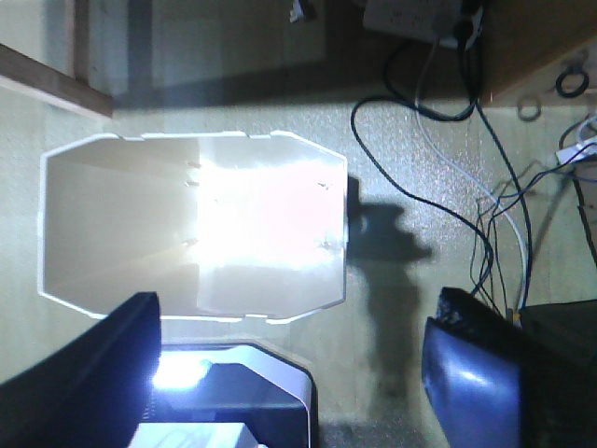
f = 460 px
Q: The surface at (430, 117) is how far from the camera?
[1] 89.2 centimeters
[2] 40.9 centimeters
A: 1
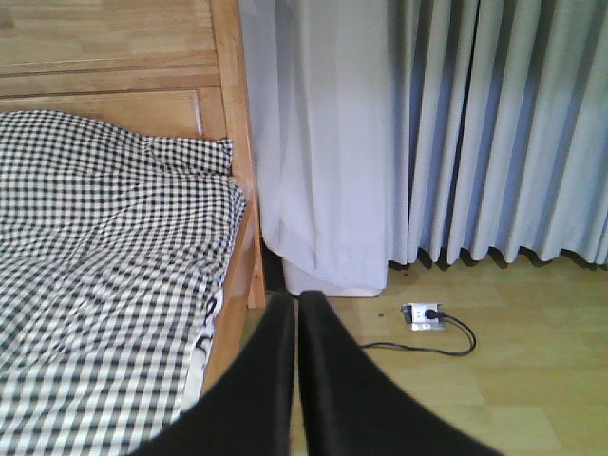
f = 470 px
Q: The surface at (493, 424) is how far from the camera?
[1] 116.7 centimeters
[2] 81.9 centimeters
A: 1
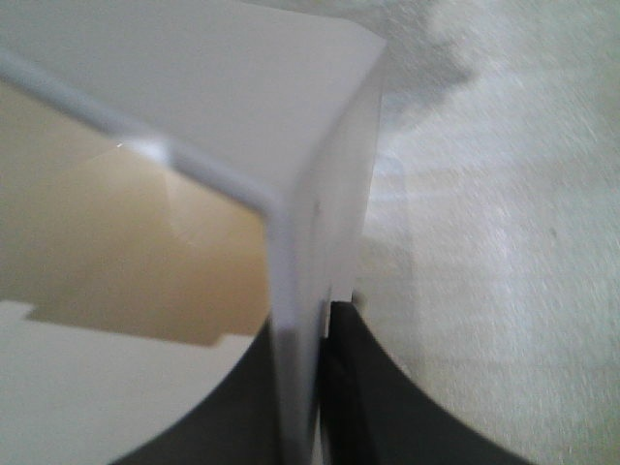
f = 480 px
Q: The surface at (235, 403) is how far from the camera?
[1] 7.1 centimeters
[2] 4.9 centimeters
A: 1
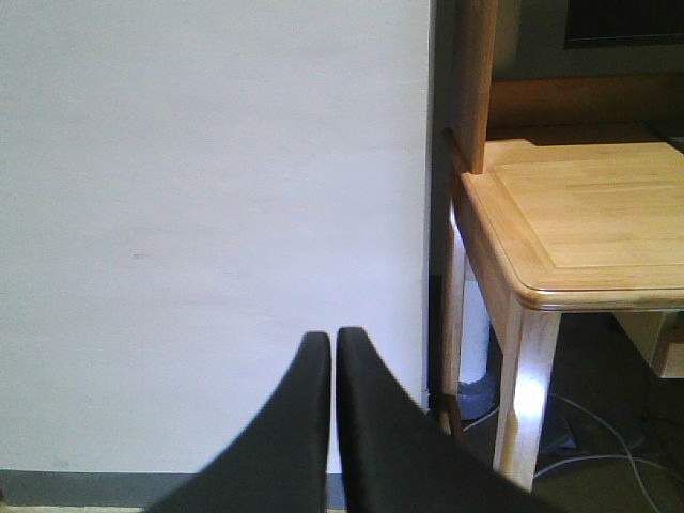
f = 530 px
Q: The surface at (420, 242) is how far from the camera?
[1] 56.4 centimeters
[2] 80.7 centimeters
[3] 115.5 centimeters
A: 2
